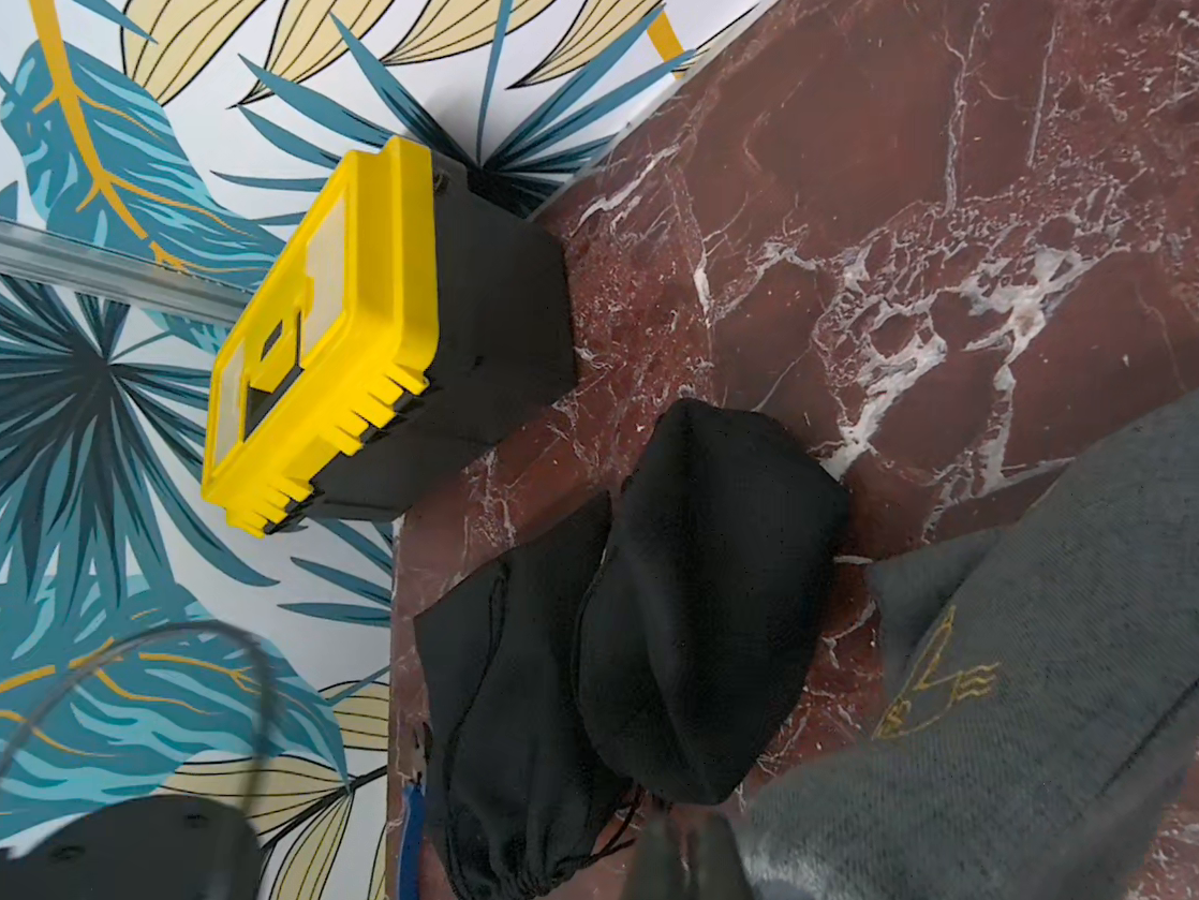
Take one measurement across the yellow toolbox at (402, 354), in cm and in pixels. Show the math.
Physical size ≈ 31.9 cm
Endpoints: (296, 519), (498, 208)
Apparent size = √((498 - 296)² + (519 - 208)²) = 371 px
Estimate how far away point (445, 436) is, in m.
0.60
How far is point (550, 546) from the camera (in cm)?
48.1
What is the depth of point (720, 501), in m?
0.36
